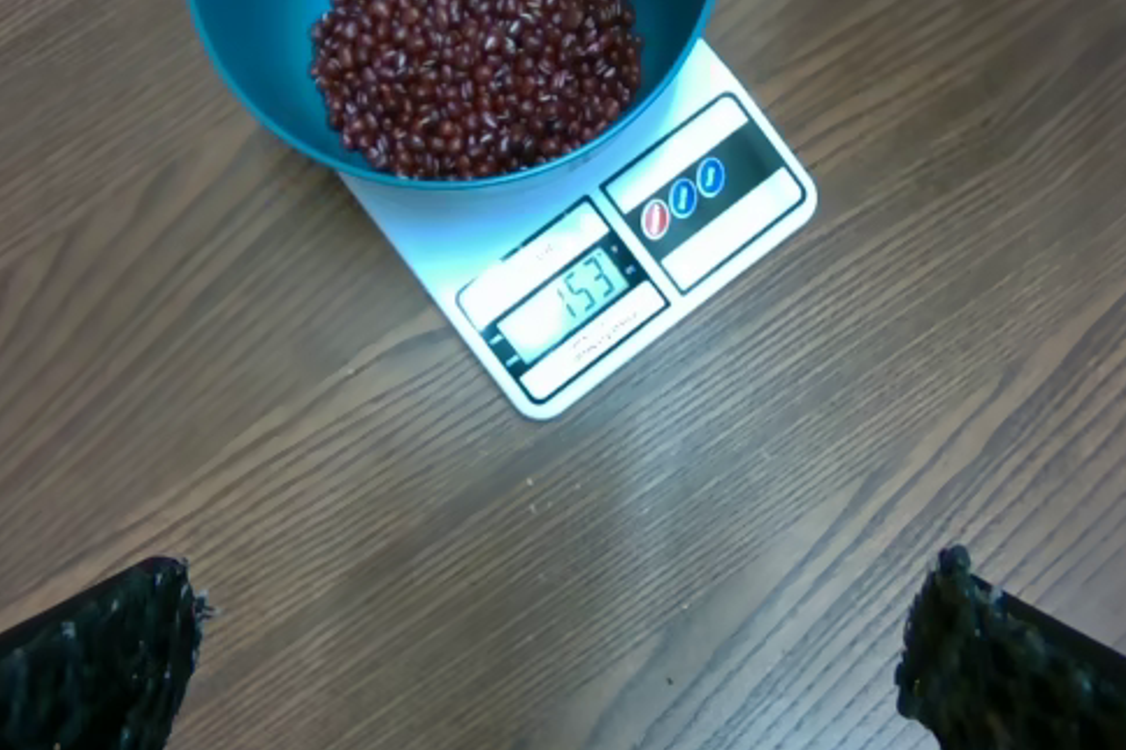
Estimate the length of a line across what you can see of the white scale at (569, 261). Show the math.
Real size ≈ 15.1 cm
Edges: (440, 305), (737, 82)
Apparent size = √((737 - 440)² + (305 - 82)²) = 371 px
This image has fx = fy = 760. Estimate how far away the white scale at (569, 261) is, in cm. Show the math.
Distance from the camera = focal length · real size / apparent size = 760 · 15.1 / 371 = 30.9 cm
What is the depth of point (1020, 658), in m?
0.074
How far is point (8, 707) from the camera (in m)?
0.064
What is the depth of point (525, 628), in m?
0.303
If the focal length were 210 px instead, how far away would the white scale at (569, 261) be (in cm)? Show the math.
Distance from the camera = focal length · real size / apparent size = 210 · 15.1 / 371 = 8.5 cm
